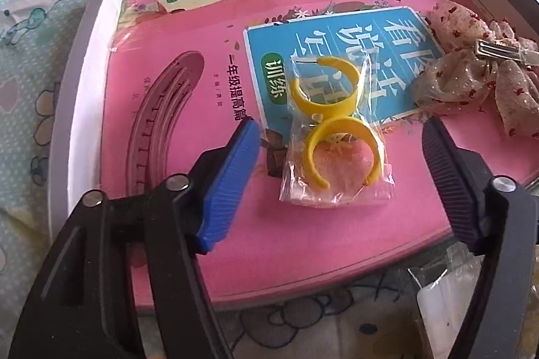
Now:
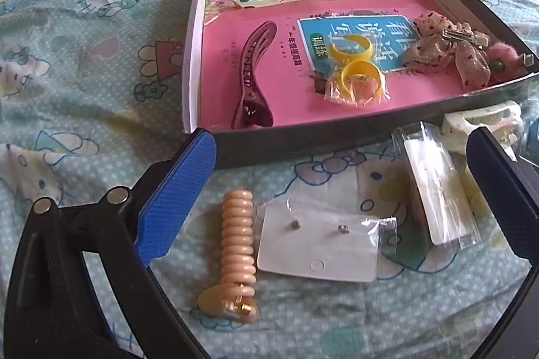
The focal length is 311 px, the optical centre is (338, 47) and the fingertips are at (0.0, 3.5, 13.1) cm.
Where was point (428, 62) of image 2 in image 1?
[454, 99]
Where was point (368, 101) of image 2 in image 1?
[357, 195]
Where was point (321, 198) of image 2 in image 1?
out of view
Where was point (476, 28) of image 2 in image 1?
[520, 31]
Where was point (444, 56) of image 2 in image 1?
[479, 90]
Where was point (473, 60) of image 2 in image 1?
[524, 96]
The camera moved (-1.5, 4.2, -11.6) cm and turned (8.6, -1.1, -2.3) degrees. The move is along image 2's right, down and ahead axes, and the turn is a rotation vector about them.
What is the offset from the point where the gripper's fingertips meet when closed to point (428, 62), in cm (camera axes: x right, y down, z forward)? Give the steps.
In image 1: (454, 99)
Lens distortion: small
Corrected for the turn = (454, 99) rotated by (-8.6, 1.1, 2.3) degrees = (462, 154)
Parallax in y = 154 - 62 = 92 px
Pixels from centre = 154 - 47 = 107 px
Depth = (focal length * move down - pixels from centre * move ahead) / parallax = (311 * 4.2 - 107 * (-11.6)) / 92 = (1306.2 - (-1241.2)) / 92 = 2547.4 / 92 = 27.7 cm
Right of the camera ≈ 8.3 cm
Down from the camera ≈ 1.3 cm
From the fingertips = (right, down, depth) - fingertips = (8.3, 1.3, 27.7) - (0.0, 3.5, 13.1) = (8.3, -2.2, 14.6) cm
If I closed now, would that point be between the fingertips? no
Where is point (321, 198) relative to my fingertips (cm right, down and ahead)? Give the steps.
In image 1: out of view, so can't triangulate
Depth by eye ≈ 16.8 cm
Right of the camera ≈ -1.0 cm
Down from the camera ≈ 8.9 cm
From the fingertips = (right, down, depth) - fingertips = (-1.0, 8.9, 16.8) - (0.0, 3.5, 13.1) = (-1.0, 5.4, 3.7) cm
If I closed now, would that point be between the fingertips? no
